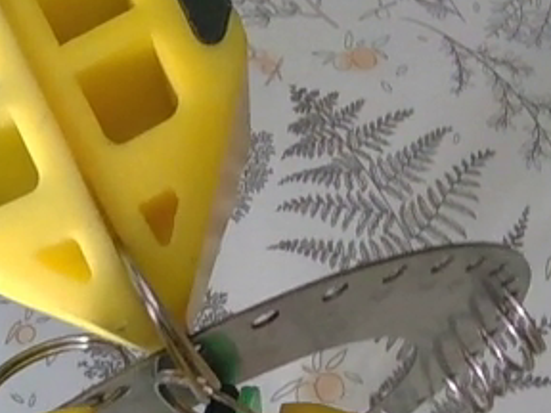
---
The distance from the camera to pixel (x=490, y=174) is 31.6 centimetres.
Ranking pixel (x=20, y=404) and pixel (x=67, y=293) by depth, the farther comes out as pixel (x=20, y=404).
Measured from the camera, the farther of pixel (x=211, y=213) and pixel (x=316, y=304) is pixel (x=316, y=304).
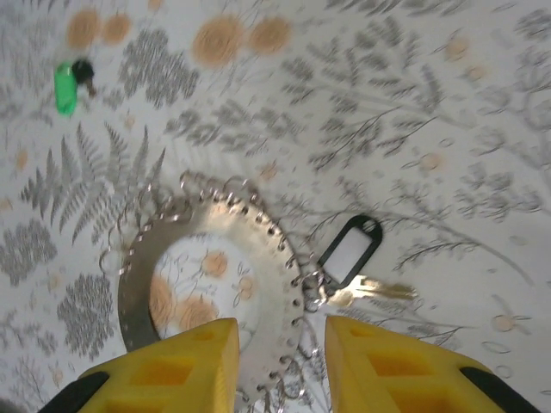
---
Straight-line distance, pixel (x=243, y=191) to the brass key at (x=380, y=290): 10.4 centimetres.
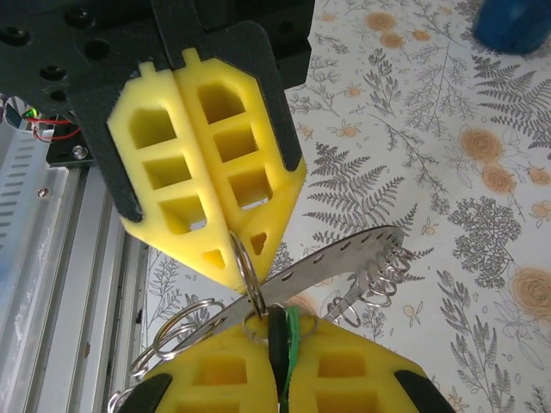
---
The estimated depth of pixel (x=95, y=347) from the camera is 25.0 centimetres.
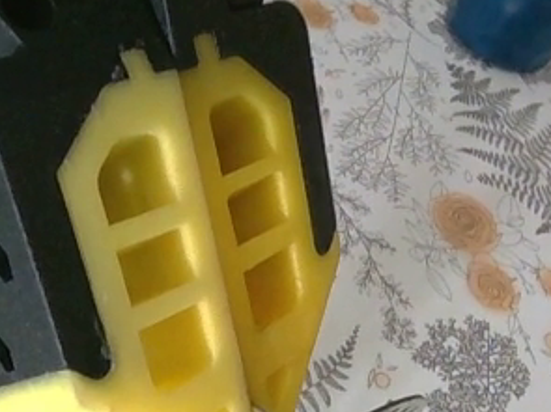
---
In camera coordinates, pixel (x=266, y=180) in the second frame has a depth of 21.8 centimetres.
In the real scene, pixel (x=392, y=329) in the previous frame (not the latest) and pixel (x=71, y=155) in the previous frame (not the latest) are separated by 32.9 centimetres, point to point.
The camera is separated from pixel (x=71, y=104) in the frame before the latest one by 8.1 centimetres.
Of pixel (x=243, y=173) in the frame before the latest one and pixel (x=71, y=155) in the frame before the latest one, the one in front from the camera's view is pixel (x=243, y=173) in the frame before the latest one.
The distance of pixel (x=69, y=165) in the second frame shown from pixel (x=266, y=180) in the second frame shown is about 18.1 centimetres.
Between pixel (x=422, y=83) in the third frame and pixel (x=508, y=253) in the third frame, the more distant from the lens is pixel (x=422, y=83) in the third frame.
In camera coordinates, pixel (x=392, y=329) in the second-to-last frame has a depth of 24.9 centimetres.
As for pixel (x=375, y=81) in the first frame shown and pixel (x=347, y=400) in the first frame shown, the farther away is pixel (x=375, y=81) in the first frame shown.
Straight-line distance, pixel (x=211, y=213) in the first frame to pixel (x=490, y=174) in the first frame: 24.4 centimetres.
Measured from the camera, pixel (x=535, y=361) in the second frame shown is 15.8 centimetres away.
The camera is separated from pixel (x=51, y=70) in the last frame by 8.4 centimetres.
